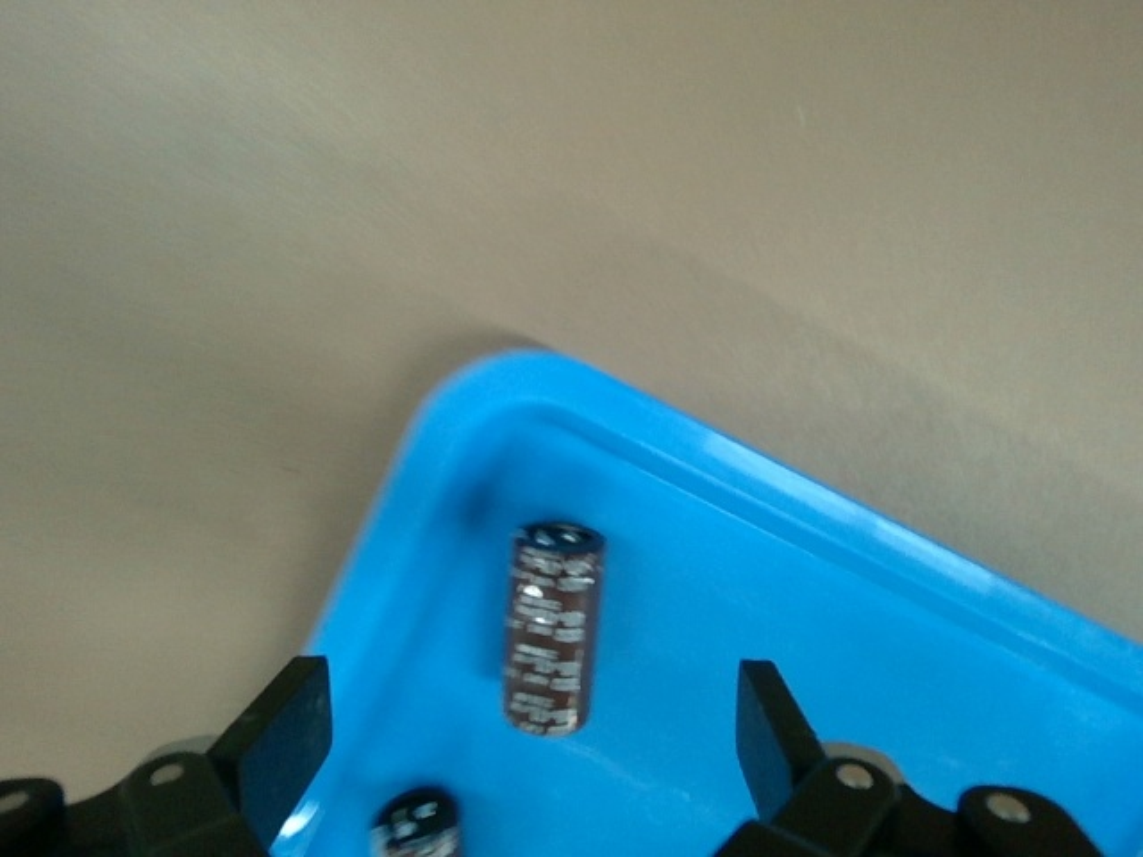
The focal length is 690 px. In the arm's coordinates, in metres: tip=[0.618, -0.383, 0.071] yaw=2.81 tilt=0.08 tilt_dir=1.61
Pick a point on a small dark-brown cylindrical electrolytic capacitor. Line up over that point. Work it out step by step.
Small dark-brown cylindrical electrolytic capacitor: pixel (558, 557)
Going straight down, the gripper lands at: (538, 621)
Offset right in the picture ≈ 0.007 m
Offset up in the picture ≈ 0.019 m
Picture right, in the arm's axes = (cos(yaw), sin(yaw)) = (cos(2.81), sin(2.81)) = (-0.946, 0.326)
Picture up, in the arm's axes = (-sin(yaw), cos(yaw)) = (-0.326, -0.946)
Move = offset right · picture right + offset up · picture up = 0.007 · (-0.946, 0.326) + 0.019 · (-0.326, -0.946) = (-0.013, -0.016) m
Goal = tip + move = (0.618, -0.383) + (-0.013, -0.016) = (0.605, -0.399) m
Distance to move = √((-0.013)² + (-0.016)²) = 0.021 m
Lined up before moving (within 0.02 m)? 0.021 ≥ 0.02, so no
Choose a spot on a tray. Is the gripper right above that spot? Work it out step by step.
Tray: pixel (915, 656)
Going straight down, the gripper lands at: (538, 621)
Offset right in the picture ≈ 0.129 m
Offset up in the picture ≈ -0.028 m
Picture right, in the arm's axes = (cos(yaw), sin(yaw)) = (cos(2.81), sin(2.81)) = (-0.946, 0.326)
Picture up, in the arm's axes = (-sin(yaw), cos(yaw)) = (-0.326, -0.946)
Move = offset right · picture right + offset up · picture up = 0.129 · (-0.946, 0.326) + (-0.028) · (-0.326, -0.946) = (-0.113, 0.069) m
Goal = tip + move = (0.618, -0.383) + (-0.113, 0.069) = (0.505, -0.314) m
Distance to move = √((-0.113)² + 0.069²) = 0.132 m
Lined up (within 0.02 m)? 0.132 ≥ 0.02, so no
